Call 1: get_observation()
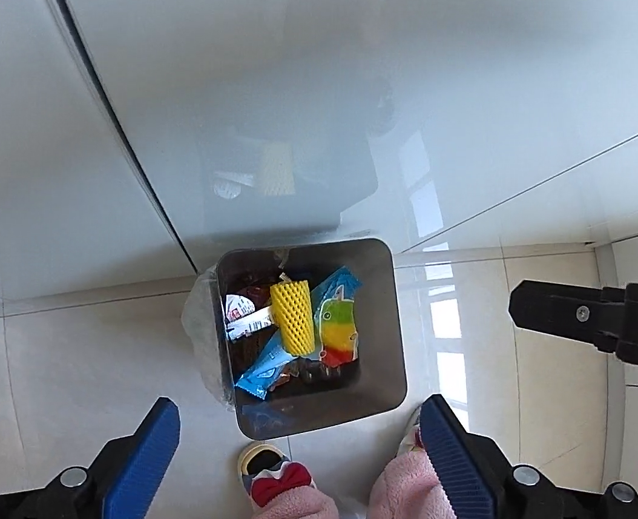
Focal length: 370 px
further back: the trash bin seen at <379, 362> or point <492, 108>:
The trash bin seen at <379, 362>.
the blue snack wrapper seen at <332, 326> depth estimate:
18.4 in.
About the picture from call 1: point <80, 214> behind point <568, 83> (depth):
3.8 in.
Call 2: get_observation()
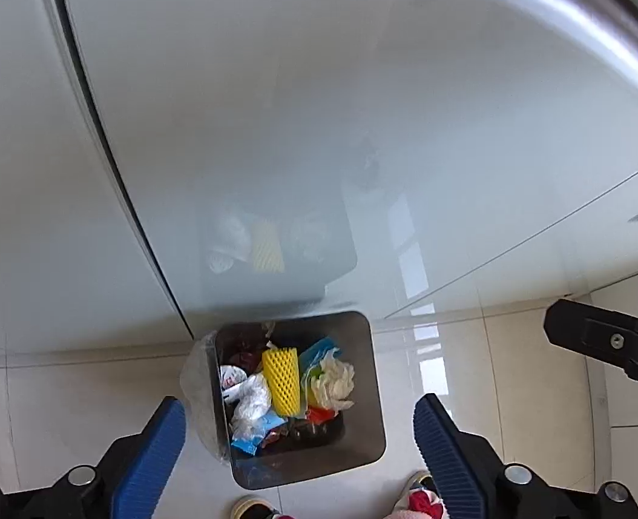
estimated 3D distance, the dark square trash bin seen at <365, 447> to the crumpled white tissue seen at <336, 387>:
3.6 in.
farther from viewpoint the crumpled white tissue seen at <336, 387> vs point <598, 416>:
Point <598, 416>.
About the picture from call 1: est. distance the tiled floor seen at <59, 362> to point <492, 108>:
30.7 in.
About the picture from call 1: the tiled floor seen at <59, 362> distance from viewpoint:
22.9 in.
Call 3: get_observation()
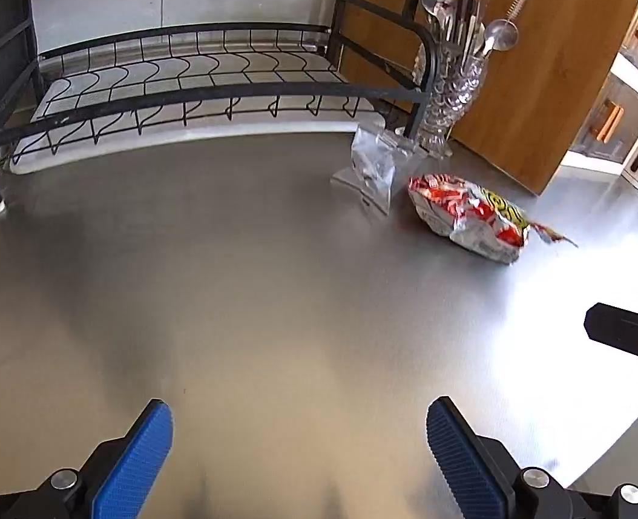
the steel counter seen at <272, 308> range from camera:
8.7 in.
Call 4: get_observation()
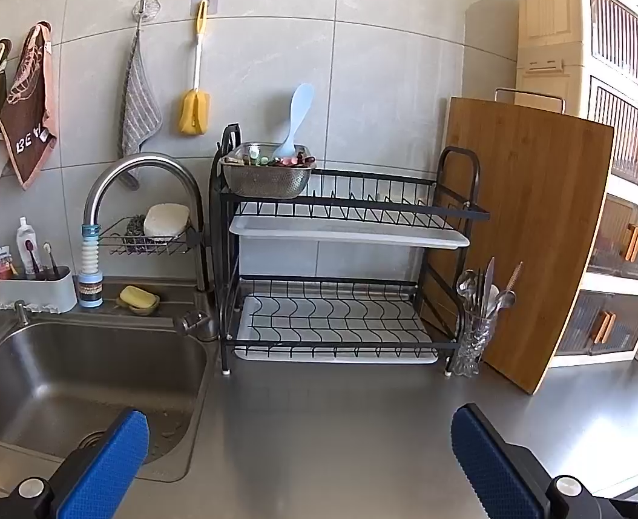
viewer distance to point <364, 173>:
29.6 in.
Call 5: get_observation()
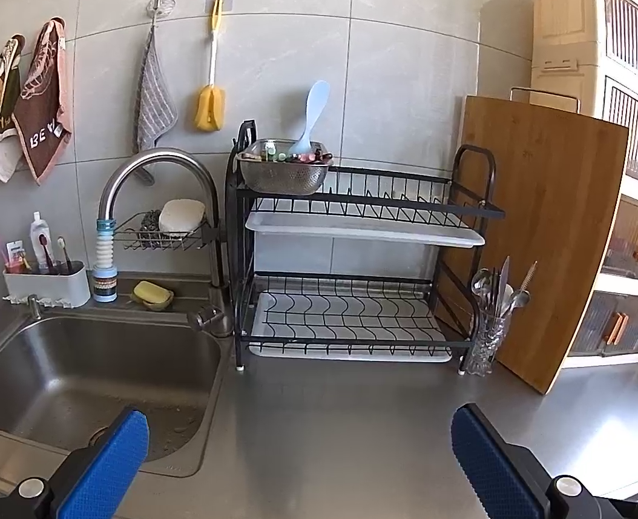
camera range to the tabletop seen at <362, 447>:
18.3 in.
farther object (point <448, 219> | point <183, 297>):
Point <183, 297>.
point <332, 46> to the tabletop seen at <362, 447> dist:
27.6 in.
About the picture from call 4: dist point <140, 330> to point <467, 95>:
33.9 in.
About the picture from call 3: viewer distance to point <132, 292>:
8.3 in.
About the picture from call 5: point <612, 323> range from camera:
24.4 in.
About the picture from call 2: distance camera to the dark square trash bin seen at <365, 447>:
17.2 in.
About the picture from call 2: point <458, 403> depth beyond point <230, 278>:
17.9 in.
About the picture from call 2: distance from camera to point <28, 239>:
7.4 in.
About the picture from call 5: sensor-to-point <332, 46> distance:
25.5 in.
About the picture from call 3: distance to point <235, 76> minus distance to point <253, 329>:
6.2 in.
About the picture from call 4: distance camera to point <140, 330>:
28.5 in.
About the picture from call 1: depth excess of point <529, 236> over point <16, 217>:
18.8 in.
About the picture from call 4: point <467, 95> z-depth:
27.4 in.
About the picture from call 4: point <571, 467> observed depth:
16.5 in.
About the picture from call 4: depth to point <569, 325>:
25.3 in.
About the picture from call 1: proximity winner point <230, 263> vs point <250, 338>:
Point <230, 263>.
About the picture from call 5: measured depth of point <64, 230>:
29.7 in.
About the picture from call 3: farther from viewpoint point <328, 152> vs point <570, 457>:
Point <328, 152>.
